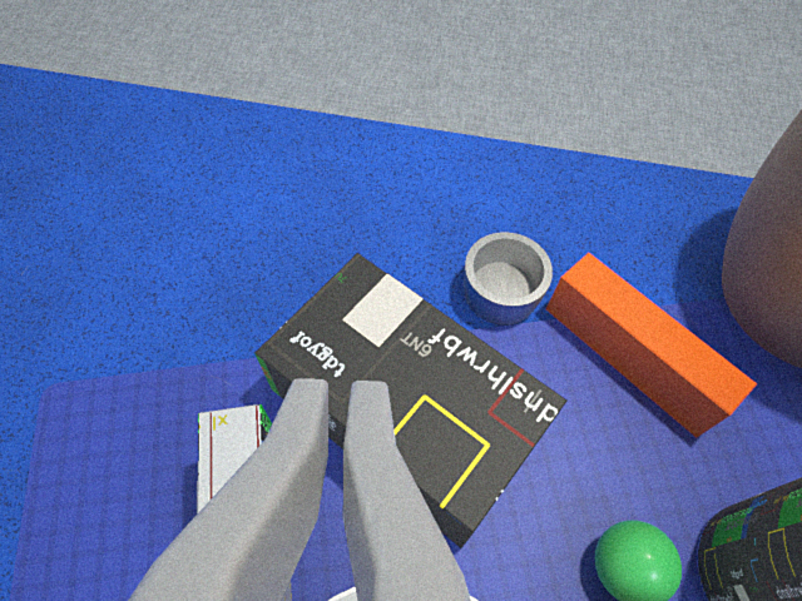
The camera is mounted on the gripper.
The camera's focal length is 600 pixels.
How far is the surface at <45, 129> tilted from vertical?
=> 90 degrees
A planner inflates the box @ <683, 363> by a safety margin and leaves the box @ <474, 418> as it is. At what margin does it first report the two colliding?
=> 62 mm
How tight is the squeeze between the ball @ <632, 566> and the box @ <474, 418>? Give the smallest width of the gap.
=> 51 mm
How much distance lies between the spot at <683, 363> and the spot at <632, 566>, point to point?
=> 111 mm
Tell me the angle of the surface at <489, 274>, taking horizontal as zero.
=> 0 degrees
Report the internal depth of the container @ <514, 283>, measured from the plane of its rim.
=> 25 mm
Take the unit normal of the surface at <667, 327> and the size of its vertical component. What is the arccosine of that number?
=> 0 degrees
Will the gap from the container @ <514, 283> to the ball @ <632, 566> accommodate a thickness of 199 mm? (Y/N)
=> N
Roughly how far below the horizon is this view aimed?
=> 61 degrees
